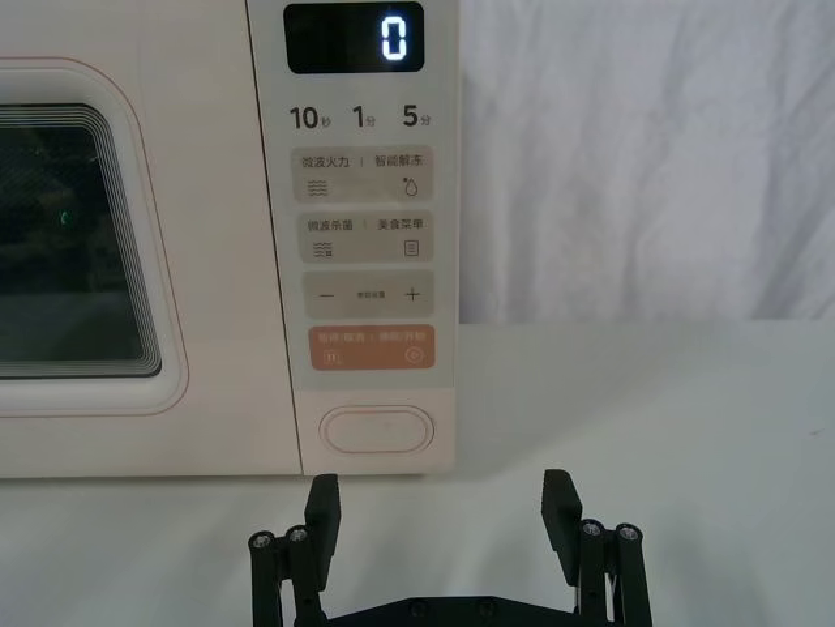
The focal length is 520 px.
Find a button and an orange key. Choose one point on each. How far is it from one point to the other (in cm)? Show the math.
Button: at (380, 429), depth ≈ 26.2 cm
Orange key: at (372, 348), depth ≈ 24.4 cm
Difference in the image plane ≈ 4.2 cm
Depth difference = 26.2 - 24.4 = 1.8 cm
Total distance = √(difference in the image plane² + depth difference²) = √(4.2² + 1.8²) = 4.6 cm
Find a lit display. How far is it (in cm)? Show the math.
Position in the image: (355, 37)
Opposite edges: (285, 39), (423, 36)
Apparent span = √((423 - 285)² + (39 - 36)²) = 138 px
Real span ≈ 5.3 cm
Distance = focal length · real span / apparent span = 520 · 5.3 / 138 = 20.0 cm
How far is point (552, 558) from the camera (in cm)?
24.0
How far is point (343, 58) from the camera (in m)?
0.197
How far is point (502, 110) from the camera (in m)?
0.494
